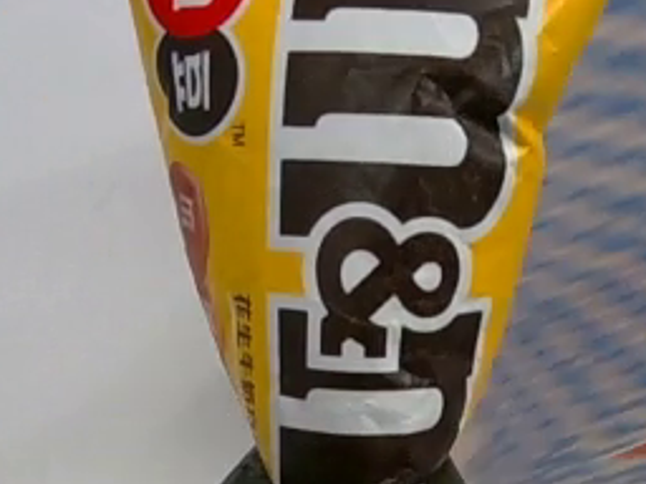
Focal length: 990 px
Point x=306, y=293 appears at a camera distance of 0.106m.
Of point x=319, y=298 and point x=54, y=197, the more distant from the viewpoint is point x=54, y=197.
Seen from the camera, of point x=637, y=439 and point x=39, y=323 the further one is point x=39, y=323.
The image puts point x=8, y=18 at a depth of 0.506m.
